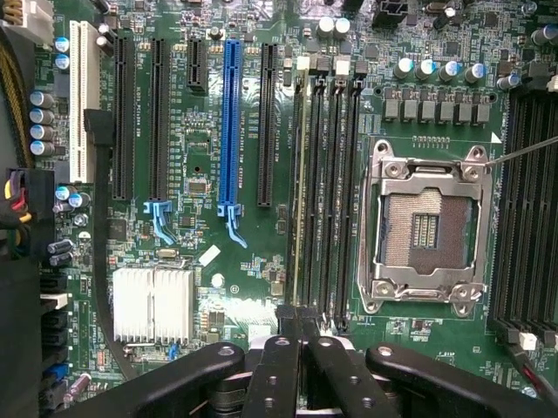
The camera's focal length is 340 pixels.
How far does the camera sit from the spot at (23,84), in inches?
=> 7.3 inches.
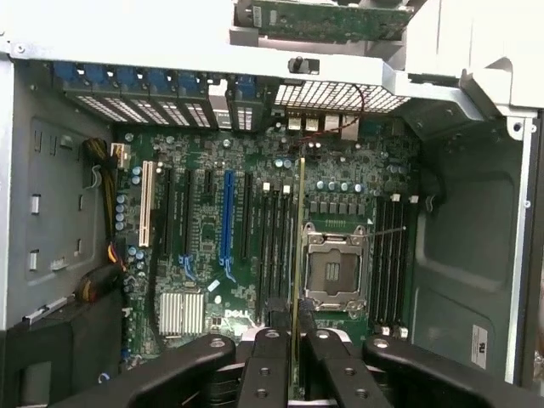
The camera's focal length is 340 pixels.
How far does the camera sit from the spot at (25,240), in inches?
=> 8.5 inches.
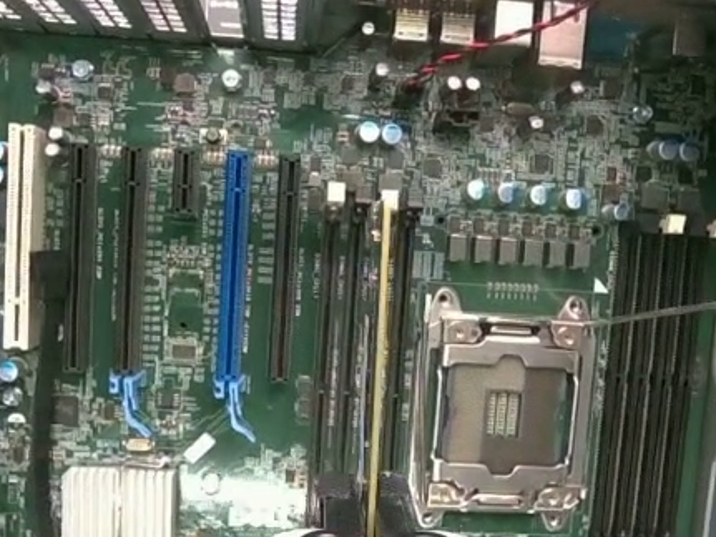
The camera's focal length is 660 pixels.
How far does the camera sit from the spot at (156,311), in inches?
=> 10.3 inches.
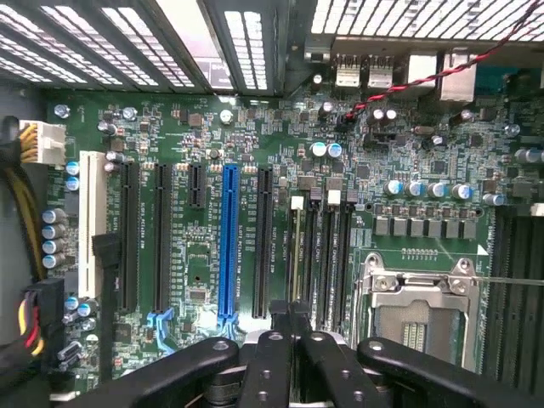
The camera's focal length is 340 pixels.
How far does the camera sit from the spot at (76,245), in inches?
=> 8.1 inches.
